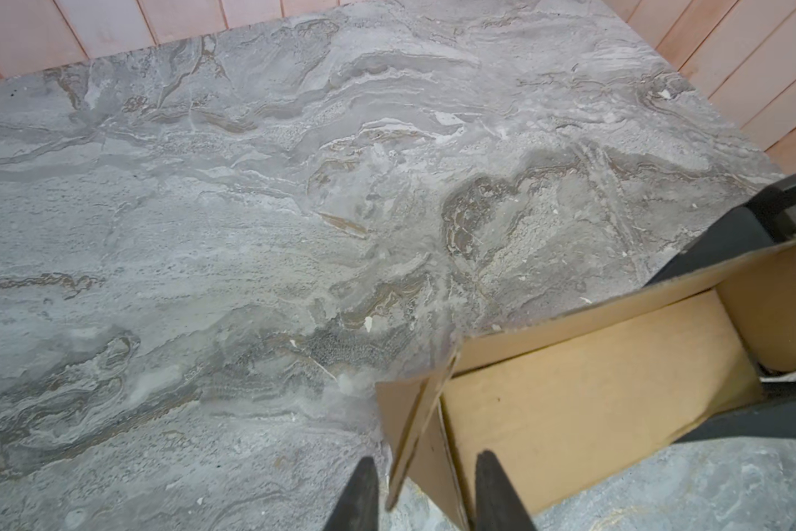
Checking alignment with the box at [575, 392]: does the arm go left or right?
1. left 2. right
2
